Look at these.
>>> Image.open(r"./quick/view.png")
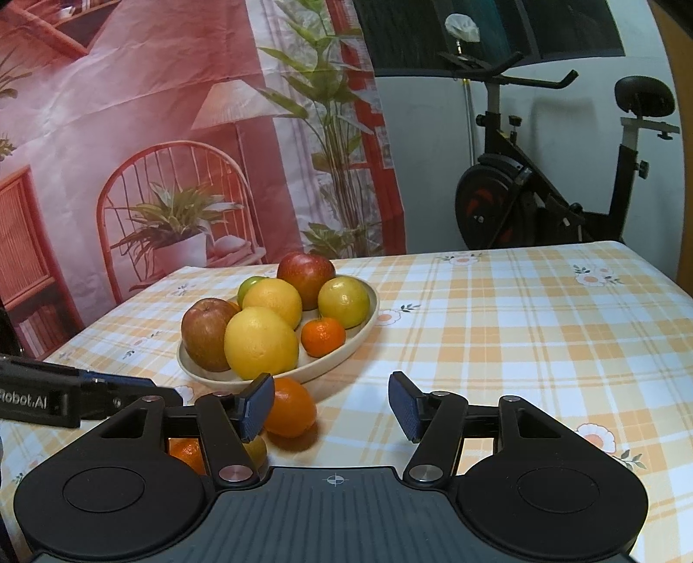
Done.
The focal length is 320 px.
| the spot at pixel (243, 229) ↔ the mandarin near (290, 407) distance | 71 cm |
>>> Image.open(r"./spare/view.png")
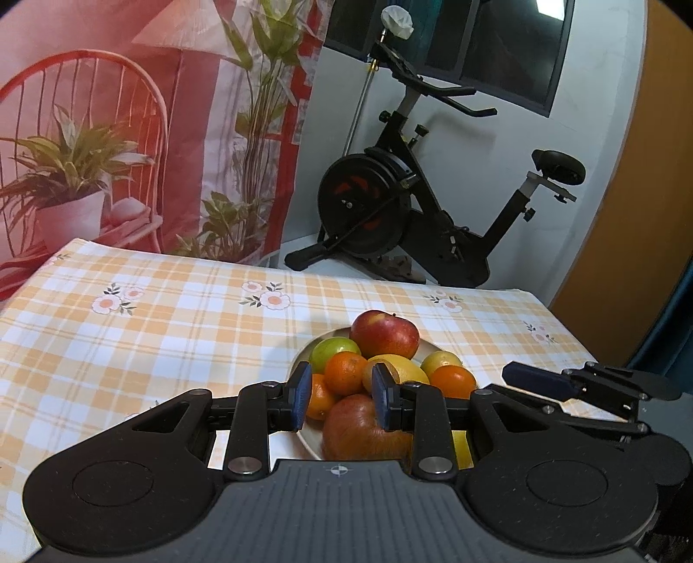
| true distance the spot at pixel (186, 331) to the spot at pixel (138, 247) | 39 cm |
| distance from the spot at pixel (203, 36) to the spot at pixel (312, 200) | 117 cm |
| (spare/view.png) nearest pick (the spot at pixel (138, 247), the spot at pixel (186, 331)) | the spot at pixel (186, 331) |
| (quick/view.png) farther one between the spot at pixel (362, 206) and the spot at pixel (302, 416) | the spot at pixel (362, 206) |
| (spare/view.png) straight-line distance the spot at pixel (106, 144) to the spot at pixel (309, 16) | 63 cm |
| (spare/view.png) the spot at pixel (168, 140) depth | 52 cm |
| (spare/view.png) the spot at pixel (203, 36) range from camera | 44 cm |
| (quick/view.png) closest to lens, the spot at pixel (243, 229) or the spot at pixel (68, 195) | the spot at pixel (68, 195) |
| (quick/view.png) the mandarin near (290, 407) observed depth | 18 cm |
